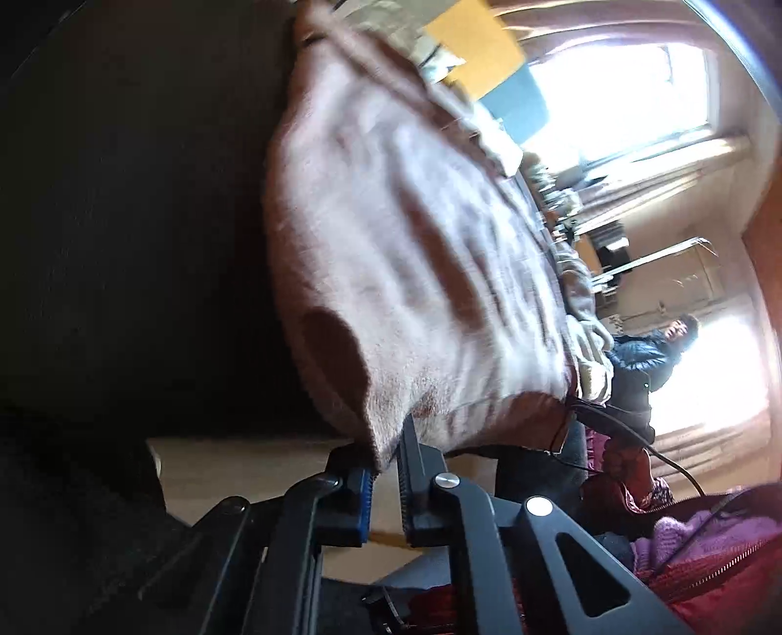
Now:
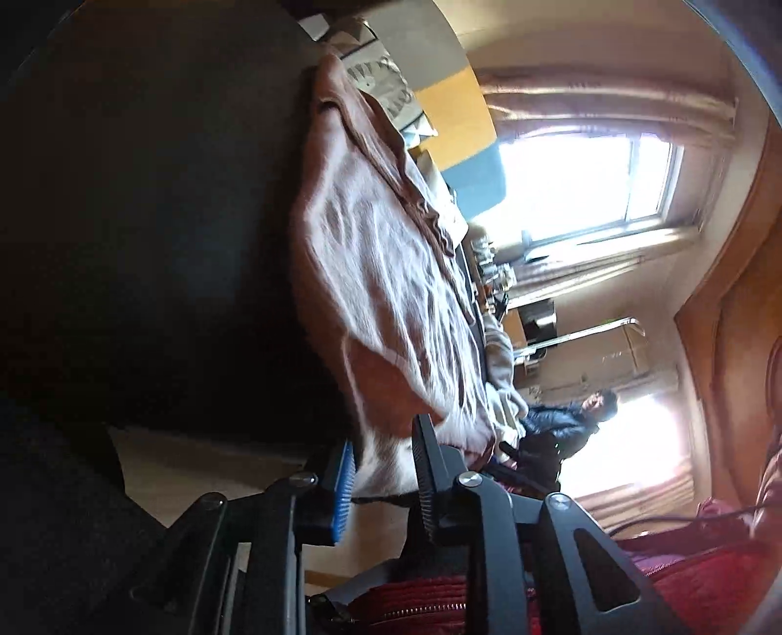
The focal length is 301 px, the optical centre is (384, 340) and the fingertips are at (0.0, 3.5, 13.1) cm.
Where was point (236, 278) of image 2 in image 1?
[223, 242]
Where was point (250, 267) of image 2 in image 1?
[236, 226]
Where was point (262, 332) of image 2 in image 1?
[251, 308]
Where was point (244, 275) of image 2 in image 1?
[231, 236]
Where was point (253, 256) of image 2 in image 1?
[242, 212]
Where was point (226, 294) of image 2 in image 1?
[210, 268]
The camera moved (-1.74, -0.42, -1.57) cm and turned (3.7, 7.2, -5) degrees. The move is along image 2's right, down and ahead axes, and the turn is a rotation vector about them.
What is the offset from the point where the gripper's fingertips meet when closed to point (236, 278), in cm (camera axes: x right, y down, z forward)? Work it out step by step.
Match in image 1: (223, 242)
Lens distortion: too large to triangulate
Depth ~ 11.8 cm
Right of the camera ~ -6.5 cm
Down from the camera ~ -2.7 cm
From the fingertips = (right, down, depth) - fingertips = (-6.5, -2.7, 11.8) - (0.0, 3.5, 13.1) = (-6.5, -6.2, -1.3) cm
Between the fingers? no
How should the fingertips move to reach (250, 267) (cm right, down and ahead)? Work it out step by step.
Match in image 1: (236, 226)
Lens distortion: too large to triangulate
Depth ~ 12.4 cm
Right of the camera ~ -6.1 cm
Down from the camera ~ -3.3 cm
From the fingertips = (right, down, depth) - fingertips = (-6.1, -3.3, 12.4) - (0.0, 3.5, 13.1) = (-6.1, -6.8, -0.7) cm
Between the fingers? no
